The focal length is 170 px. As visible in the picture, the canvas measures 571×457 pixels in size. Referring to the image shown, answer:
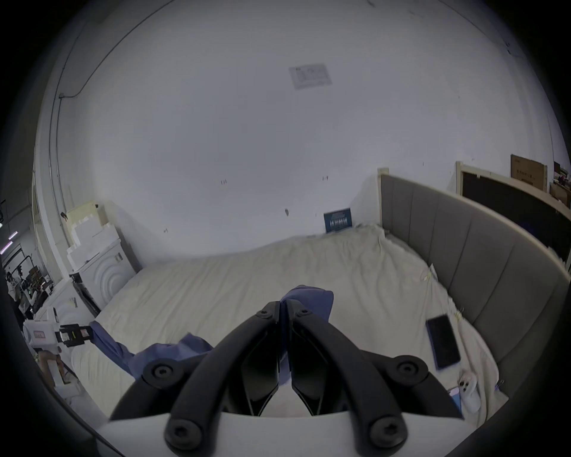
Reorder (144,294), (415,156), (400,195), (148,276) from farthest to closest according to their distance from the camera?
(148,276), (415,156), (144,294), (400,195)

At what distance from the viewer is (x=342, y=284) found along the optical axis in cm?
59.4

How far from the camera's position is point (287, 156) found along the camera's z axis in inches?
36.16

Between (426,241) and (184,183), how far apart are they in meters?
1.361

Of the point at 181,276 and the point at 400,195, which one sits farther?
the point at 181,276

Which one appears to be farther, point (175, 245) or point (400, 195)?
point (175, 245)

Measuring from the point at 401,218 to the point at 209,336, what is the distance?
946 millimetres

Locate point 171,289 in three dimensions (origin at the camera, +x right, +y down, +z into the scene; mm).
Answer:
(-672, 358, 807)

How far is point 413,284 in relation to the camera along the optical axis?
18.15 inches

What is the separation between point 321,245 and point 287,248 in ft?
0.643

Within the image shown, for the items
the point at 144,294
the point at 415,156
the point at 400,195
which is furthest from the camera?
the point at 415,156

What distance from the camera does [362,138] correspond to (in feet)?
2.781

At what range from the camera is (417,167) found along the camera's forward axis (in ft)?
2.882

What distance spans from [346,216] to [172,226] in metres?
1.272

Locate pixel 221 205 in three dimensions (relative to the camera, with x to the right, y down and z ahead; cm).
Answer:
(-41.8, -15.4, 104.5)

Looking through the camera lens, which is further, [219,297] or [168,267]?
[168,267]

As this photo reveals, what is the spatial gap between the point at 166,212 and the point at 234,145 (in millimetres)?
724

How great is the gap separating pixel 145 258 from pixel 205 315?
1250mm

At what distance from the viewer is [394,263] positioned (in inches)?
22.95

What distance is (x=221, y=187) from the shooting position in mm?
997

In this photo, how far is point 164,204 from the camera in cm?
105.3

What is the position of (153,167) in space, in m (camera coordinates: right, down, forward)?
(-0.968, -0.454, 0.938)

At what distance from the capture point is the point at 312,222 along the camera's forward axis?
1.067 m
